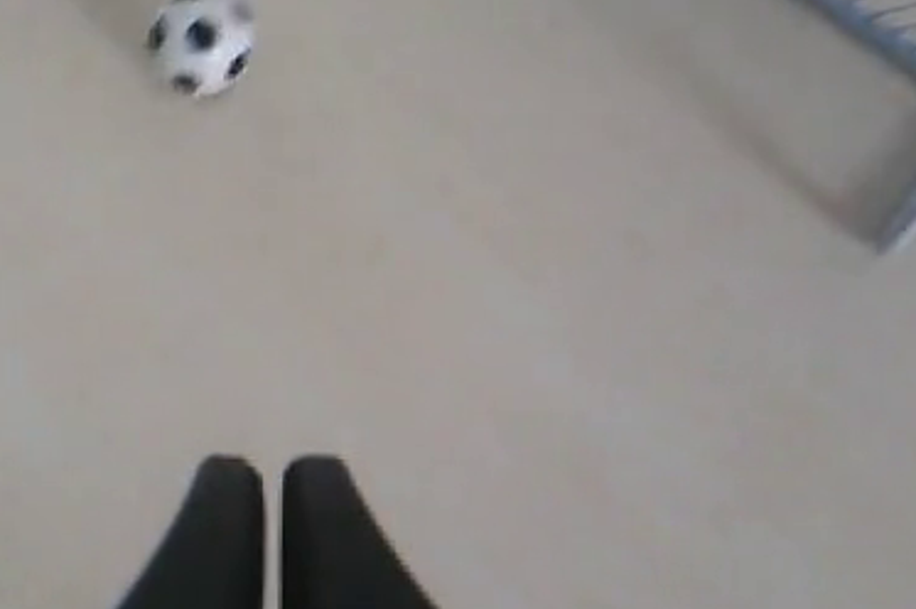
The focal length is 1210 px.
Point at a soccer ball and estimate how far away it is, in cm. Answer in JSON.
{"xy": [202, 35], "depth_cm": 42.3}
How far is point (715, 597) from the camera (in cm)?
35.5
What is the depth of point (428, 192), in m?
0.426
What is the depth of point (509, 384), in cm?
38.7
